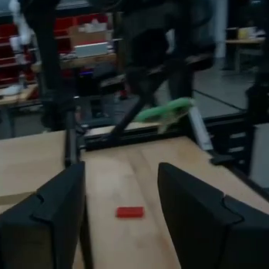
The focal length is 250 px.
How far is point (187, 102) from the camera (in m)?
0.349
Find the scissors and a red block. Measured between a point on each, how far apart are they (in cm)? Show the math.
Scissors: pixel (163, 110), depth ~ 34.5 cm
Red block: pixel (129, 212), depth ~ 44.2 cm
Offset across the image ~ 17.6 cm
Depth offset = 44.2 - 34.5 = 9.7 cm
Distance = sqrt(offset across the image**2 + depth offset**2) = sqrt(17.6**2 + 9.7**2) = 20.1 cm
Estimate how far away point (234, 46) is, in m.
4.989
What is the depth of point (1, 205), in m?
0.277
